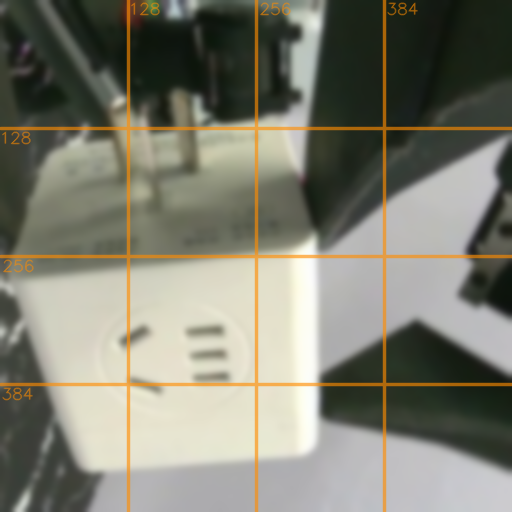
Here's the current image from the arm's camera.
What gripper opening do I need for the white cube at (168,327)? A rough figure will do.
The white cube at (168,327): about 2 inches.
